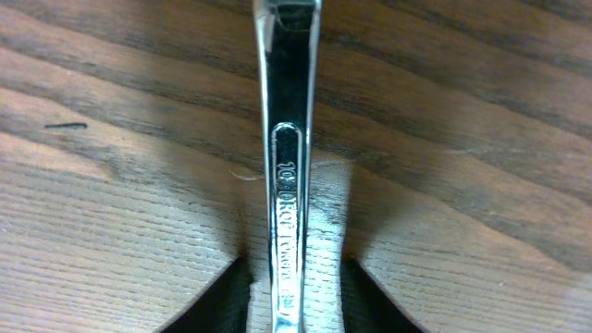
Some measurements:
### Estimate how far from the lens the point at (99, 259) is. Use millimetres. A rough figure will do.
96 millimeters.

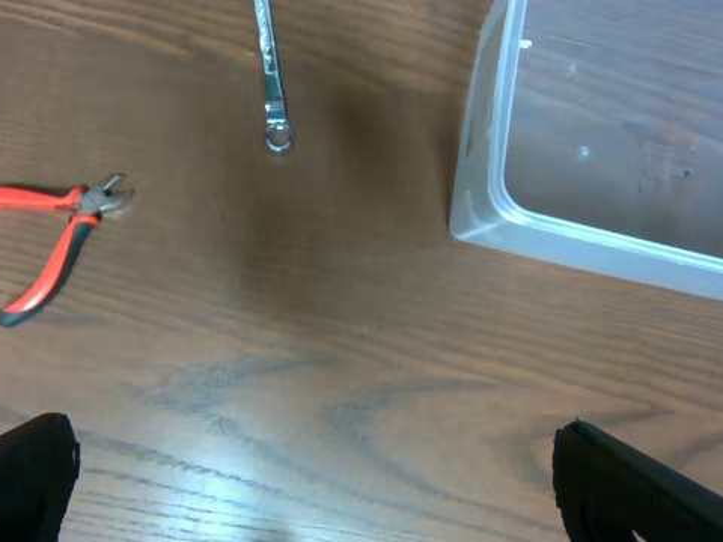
### Estimate how far from the lens the point at (562, 417) is. Use millimetres. A rough figure will do.
320 millimeters.

